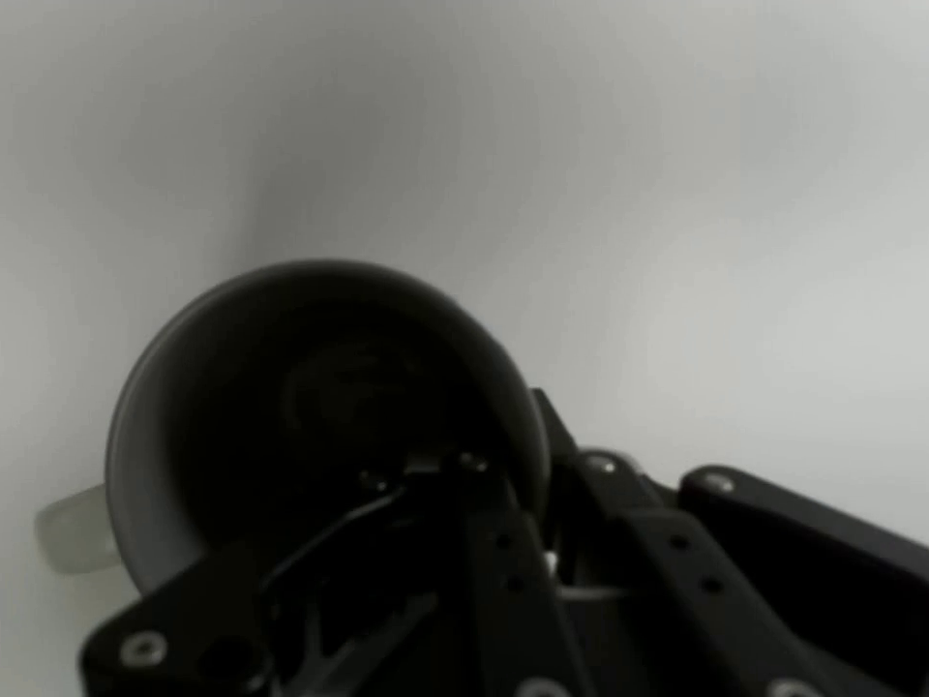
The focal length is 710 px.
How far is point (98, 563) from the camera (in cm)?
26.1
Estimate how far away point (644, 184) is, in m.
0.254
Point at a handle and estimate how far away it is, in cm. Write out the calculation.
Pixel: (74, 533)
Opposite edges: (66, 497), (84, 572)
Span in pixels = sqrt((84 - 66)^2 + (572 - 497)^2) = 77 px
True span ≈ 2.8 cm
Distance = focal length * true span / span in pixels = 710 * 2.8 / 77 = 25.8 cm
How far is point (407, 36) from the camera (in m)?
0.258
